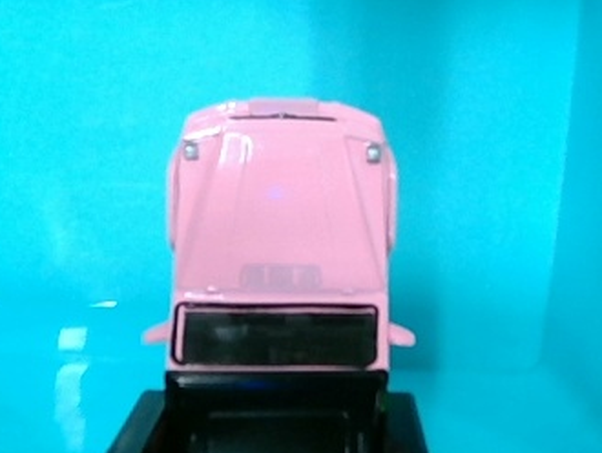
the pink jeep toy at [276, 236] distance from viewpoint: 159 mm
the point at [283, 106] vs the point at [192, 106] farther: the point at [192, 106]
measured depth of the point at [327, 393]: 149 mm
